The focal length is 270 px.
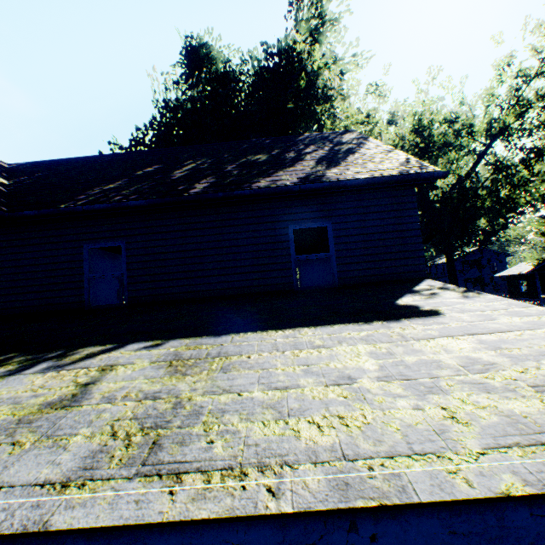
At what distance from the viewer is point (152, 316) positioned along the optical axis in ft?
17.0

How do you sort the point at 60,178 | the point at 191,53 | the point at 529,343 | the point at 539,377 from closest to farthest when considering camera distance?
the point at 539,377
the point at 529,343
the point at 60,178
the point at 191,53

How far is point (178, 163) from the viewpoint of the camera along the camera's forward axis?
9.48 m

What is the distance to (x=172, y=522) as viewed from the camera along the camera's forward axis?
124 centimetres

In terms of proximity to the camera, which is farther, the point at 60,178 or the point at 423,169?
the point at 60,178

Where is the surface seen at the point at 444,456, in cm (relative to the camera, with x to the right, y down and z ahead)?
(90, 96, 142)

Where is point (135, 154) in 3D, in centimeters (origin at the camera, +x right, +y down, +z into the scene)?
(-587, -506, 1170)

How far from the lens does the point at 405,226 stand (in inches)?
255

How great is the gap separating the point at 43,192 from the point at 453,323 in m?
10.2

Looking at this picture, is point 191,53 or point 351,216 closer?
point 351,216

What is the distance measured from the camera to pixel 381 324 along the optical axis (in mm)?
3521

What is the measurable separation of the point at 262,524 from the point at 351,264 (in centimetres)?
566

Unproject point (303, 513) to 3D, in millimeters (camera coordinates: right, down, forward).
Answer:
(141, 1091, 1235)

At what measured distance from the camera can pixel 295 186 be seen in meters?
6.18

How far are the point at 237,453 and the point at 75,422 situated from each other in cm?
133

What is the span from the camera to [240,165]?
8.38 metres

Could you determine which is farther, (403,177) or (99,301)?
(99,301)

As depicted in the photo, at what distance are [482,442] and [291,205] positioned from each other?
5748 mm

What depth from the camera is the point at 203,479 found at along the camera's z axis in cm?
142

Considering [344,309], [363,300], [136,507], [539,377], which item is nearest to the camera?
[136,507]

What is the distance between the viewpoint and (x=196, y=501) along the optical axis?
130cm

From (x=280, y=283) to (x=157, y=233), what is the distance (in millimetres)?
3211

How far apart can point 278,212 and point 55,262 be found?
5.56 meters
